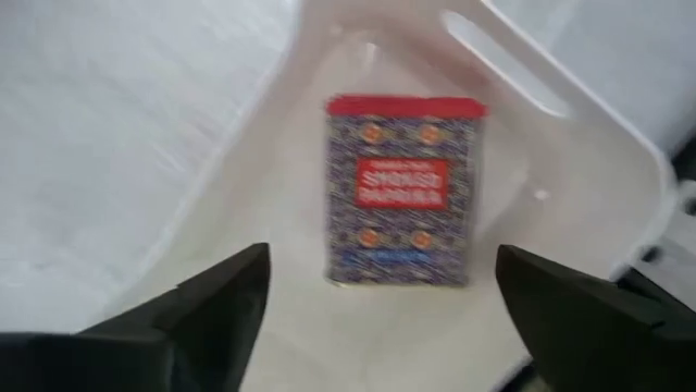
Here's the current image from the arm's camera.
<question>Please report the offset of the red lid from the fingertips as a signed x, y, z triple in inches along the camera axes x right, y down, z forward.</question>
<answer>(-0.5, -2.2, 1.1)</answer>
